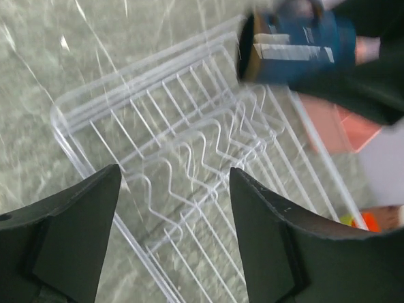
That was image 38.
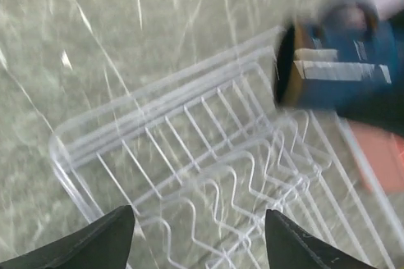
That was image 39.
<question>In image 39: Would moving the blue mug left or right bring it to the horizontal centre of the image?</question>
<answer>left</answer>
